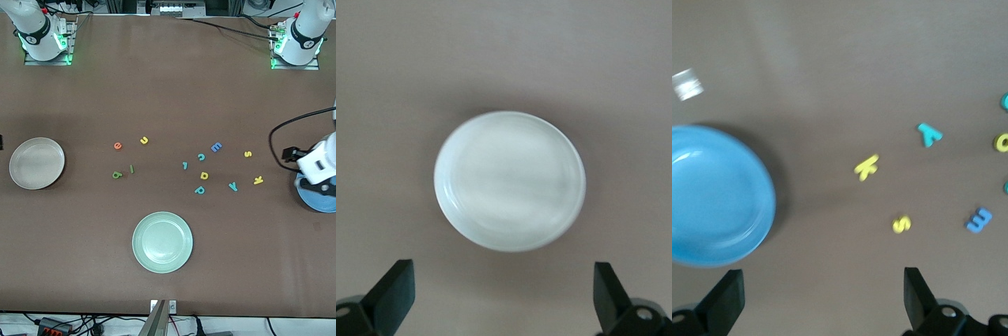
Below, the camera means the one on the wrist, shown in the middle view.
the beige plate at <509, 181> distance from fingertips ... 264 millimeters
